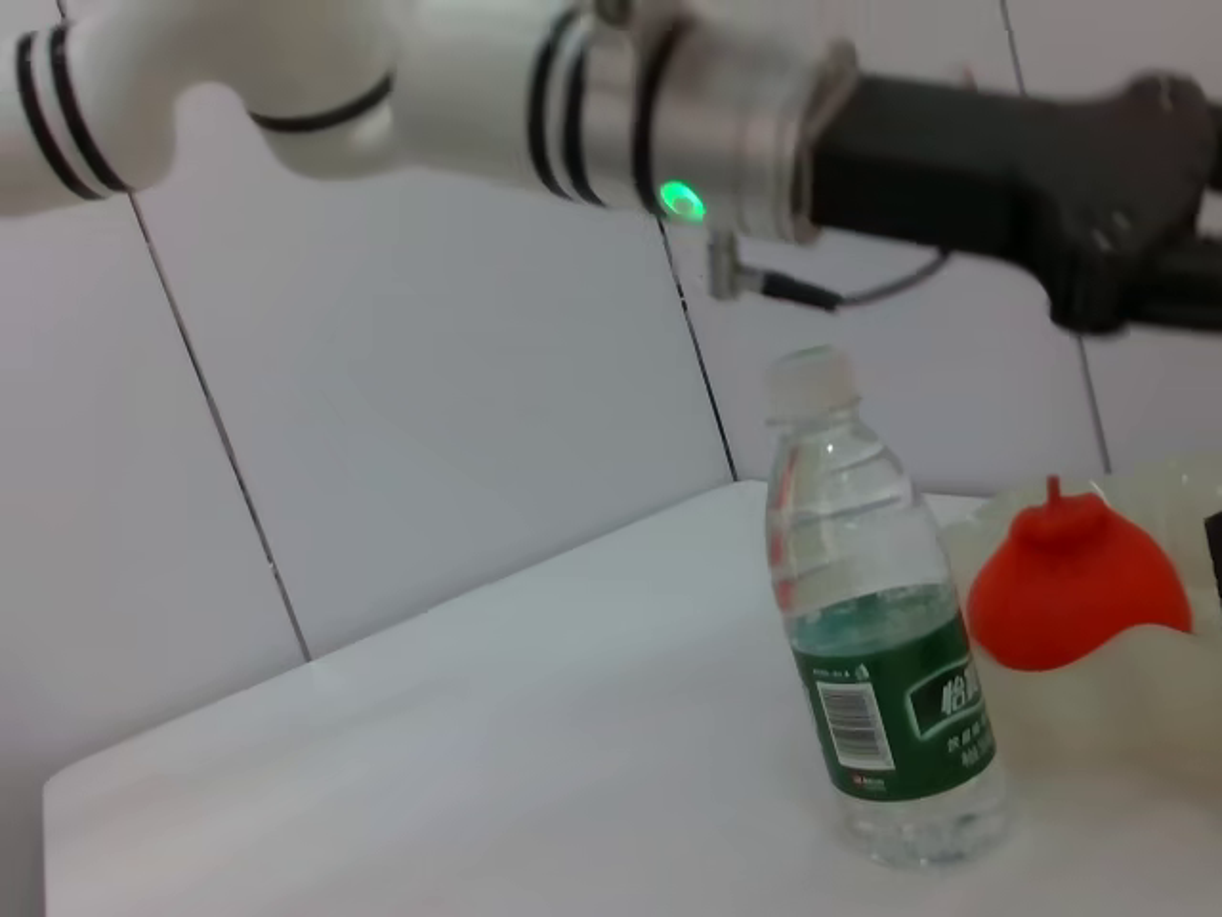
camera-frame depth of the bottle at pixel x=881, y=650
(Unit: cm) about 37.8 centimetres
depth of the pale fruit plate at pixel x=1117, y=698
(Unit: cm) about 40.3 centimetres
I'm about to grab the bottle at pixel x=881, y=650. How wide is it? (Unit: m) about 0.058 metres
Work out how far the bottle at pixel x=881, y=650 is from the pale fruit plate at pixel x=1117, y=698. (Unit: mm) about 92 millimetres
